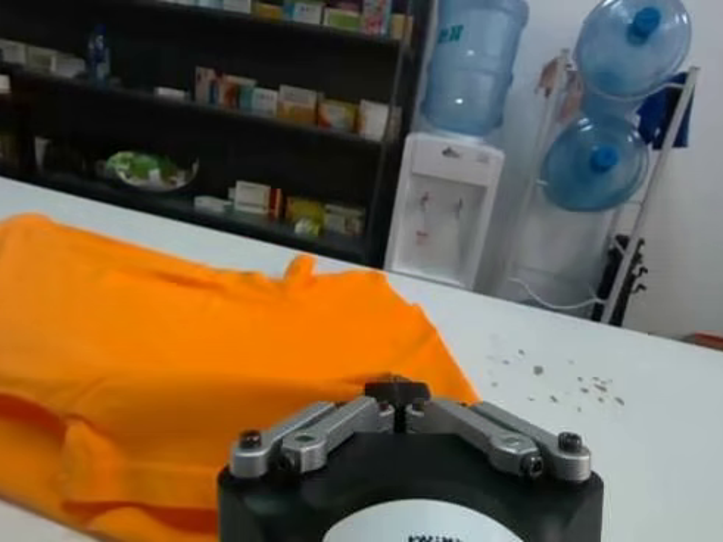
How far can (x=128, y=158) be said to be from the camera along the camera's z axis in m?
1.890

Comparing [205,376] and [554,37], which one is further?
[554,37]

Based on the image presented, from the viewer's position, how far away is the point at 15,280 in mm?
447

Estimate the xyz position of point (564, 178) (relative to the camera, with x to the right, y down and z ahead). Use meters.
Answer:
(0.591, -0.267, 1.387)

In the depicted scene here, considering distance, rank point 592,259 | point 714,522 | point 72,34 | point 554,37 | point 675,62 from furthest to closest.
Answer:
point 72,34 → point 592,259 → point 554,37 → point 675,62 → point 714,522

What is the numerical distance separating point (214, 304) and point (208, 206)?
4.923ft

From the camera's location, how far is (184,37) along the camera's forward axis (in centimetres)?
191.6

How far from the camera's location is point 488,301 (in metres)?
0.576

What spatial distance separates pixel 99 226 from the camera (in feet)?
2.005

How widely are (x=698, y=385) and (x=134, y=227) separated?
662mm

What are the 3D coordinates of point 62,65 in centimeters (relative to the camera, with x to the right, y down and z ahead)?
(-121.1, -83.2, 196.5)

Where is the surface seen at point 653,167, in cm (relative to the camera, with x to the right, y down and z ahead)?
(90.3, -32.1, 146.6)

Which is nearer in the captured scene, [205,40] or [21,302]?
[21,302]

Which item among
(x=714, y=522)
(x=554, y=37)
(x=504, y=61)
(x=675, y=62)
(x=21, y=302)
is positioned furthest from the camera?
(x=554, y=37)

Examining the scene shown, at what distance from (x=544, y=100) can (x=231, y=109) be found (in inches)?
43.49

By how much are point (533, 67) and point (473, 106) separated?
34.7 centimetres

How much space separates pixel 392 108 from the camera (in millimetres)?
1535

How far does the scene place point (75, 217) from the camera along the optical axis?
62.7 centimetres

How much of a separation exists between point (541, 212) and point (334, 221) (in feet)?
2.581

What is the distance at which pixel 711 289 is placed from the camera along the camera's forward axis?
5.684 feet

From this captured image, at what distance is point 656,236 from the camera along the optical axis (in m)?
1.728

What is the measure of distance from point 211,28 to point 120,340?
183.5 centimetres

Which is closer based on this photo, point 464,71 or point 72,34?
point 464,71
